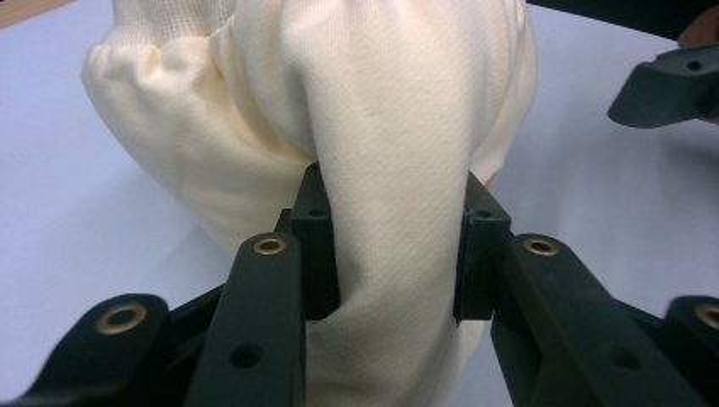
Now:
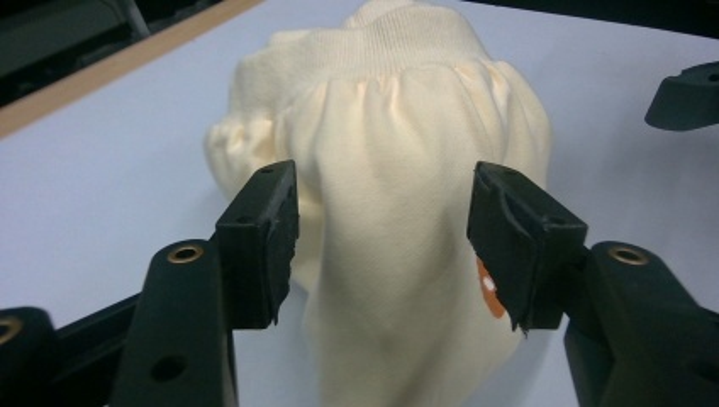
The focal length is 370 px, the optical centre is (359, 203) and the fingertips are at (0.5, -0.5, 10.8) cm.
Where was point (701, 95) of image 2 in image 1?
[676, 86]
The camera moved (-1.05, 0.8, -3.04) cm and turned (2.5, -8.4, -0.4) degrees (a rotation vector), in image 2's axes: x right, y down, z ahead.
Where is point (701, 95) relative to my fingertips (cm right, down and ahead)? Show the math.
Same point in image 1: (676, 86)
Lens distortion: small
Without the rotation = (676, 86) rotated by (-2.5, 8.4, 0.4) degrees = (780, 90)
Parallax in x = 780 − 701 = 79 px
Pixels from centre = 780 − 359 = 421 px
Depth = (focal length × move right − pixels from centre × move ahead) ÷ parallax = (370 × (-1.05) − 421 × (-3.04)) ÷ 79 = (-388.5 − (-1279.84)) ÷ 79 = 891.34 ÷ 79 = 11.3 cm
Right of the camera ≈ 10.6 cm
Down from the camera ≈ -3.3 cm
Offset = (right, down, depth) − fingertips = (10.6, -3.3, 11.3) − (0.5, -0.5, 10.8) = (10.1, -2.8, 0.5) cm
If I closed now, would that point be between the fingertips? no
